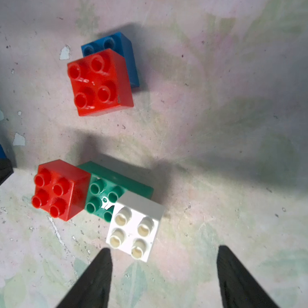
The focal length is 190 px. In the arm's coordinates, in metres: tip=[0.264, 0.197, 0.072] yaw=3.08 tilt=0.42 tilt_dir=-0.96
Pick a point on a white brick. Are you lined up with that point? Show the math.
White brick: at (134, 228)
Where the gripper would land: (179, 201)
Offset right in the image: about -0.024 m
Offset up in the image: about -0.004 m
Image right, in the arm's axes = (cos(yaw), sin(yaw)) = (cos(3.08), sin(3.08)) = (-0.998, 0.062)
Image up, in the arm's axes = (-sin(yaw), cos(yaw)) = (-0.062, -0.998)
Move = offset right * image right + offset up * image up = -0.024 * (-0.998, 0.062) + (-0.004) * (-0.062, -0.998) = (0.024, 0.003) m
New position = tip + move = (0.264, 0.197) + (0.024, 0.003) = (0.288, 0.200) m
Distance to move = sqrt(0.024^2 + 0.003^2) = 0.024 m
Lined up (within 0.02 m)? 0.024 >= 0.02, so no
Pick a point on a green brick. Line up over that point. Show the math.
Green brick: at (111, 188)
Where the gripper would land: (179, 201)
Offset right in the image: about -0.051 m
Offset up in the image: about 0.012 m
Image right, in the arm's axes = (cos(yaw), sin(yaw)) = (cos(3.08), sin(3.08)) = (-0.998, 0.062)
Image up, in the arm's axes = (-sin(yaw), cos(yaw)) = (-0.062, -0.998)
Move = offset right * image right + offset up * image up = -0.051 * (-0.998, 0.062) + 0.012 * (-0.062, -0.998) = (0.050, -0.015) m
New position = tip + move = (0.264, 0.197) + (0.050, -0.015) = (0.314, 0.182) m
Distance to move = sqrt(0.050^2 + (-0.015)^2) = 0.052 m
Lined up to begin with (within 0.02 m)? 0.052 >= 0.02, so no
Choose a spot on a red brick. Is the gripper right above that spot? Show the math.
Red brick: at (61, 188)
Where the gripper would land: (179, 201)
Offset right in the image: about -0.079 m
Offset up in the image: about 0.016 m
Image right, in the arm's axes = (cos(yaw), sin(yaw)) = (cos(3.08), sin(3.08)) = (-0.998, 0.062)
Image up, in the arm's axes = (-sin(yaw), cos(yaw)) = (-0.062, -0.998)
Move = offset right * image right + offset up * image up = -0.079 * (-0.998, 0.062) + 0.016 * (-0.062, -0.998) = (0.078, -0.021) m
New position = tip + move = (0.264, 0.197) + (0.078, -0.021) = (0.342, 0.176) m
Distance to move = sqrt(0.078^2 + (-0.021)^2) = 0.081 m
Lined up (within 0.02 m)? 0.081 >= 0.02, so no
